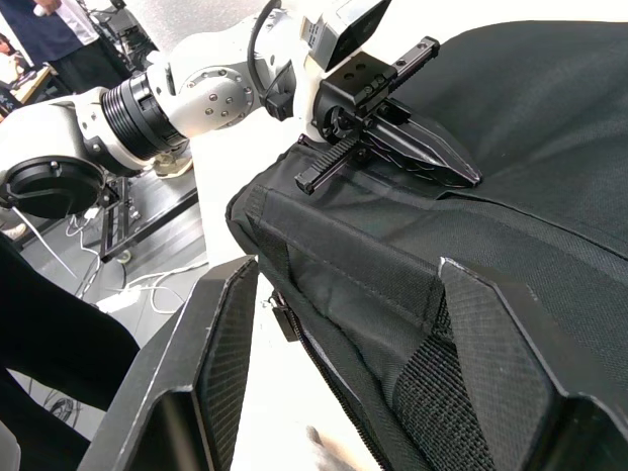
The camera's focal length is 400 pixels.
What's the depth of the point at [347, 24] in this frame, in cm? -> Roughly 19.5 cm.
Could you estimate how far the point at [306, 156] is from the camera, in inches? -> It's roughly 11.9 in from the lens.
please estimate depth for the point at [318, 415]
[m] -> Roughly 0.216 m from the viewpoint.
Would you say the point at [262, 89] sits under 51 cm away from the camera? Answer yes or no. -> yes
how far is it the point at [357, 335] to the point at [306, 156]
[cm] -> Just about 17.0 cm.
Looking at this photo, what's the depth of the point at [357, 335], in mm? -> Estimated at 168 mm.
